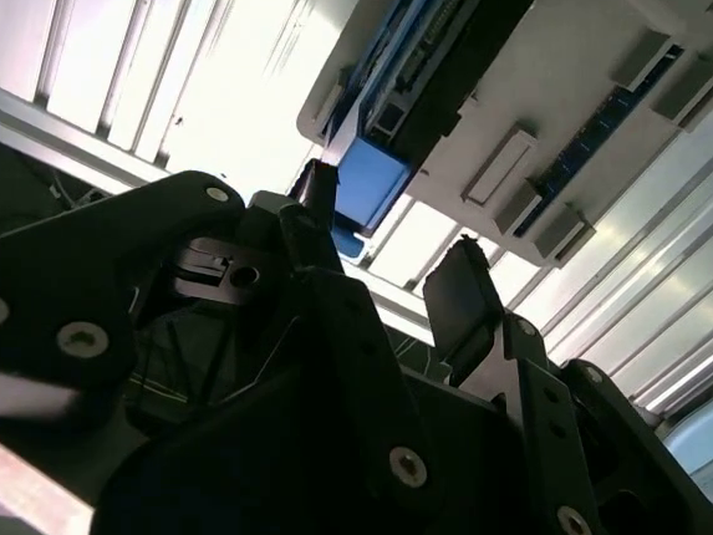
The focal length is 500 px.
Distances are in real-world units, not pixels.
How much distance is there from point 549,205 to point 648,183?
0.09 meters

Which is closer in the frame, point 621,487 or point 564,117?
point 621,487

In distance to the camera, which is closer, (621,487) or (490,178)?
(621,487)

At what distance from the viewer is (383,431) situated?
0.219 feet

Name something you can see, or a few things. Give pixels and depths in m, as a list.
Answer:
- plate [584, 83]: 0.289 m

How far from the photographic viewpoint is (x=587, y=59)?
282mm

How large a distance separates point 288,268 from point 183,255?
2.1 centimetres

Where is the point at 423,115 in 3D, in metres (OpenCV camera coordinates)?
(0.021, -0.049, 0.156)

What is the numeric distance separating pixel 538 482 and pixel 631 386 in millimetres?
424

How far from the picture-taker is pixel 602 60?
0.924 feet

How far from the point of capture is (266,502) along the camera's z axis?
62 millimetres

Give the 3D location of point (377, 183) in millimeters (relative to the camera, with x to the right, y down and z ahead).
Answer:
(7, -28, 164)

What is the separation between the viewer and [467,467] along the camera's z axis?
7.9cm

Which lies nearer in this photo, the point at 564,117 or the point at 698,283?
the point at 564,117

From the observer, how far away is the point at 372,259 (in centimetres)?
37.0

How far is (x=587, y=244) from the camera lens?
35.8 cm

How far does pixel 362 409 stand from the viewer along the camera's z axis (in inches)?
2.67

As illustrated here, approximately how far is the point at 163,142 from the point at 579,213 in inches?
11.19
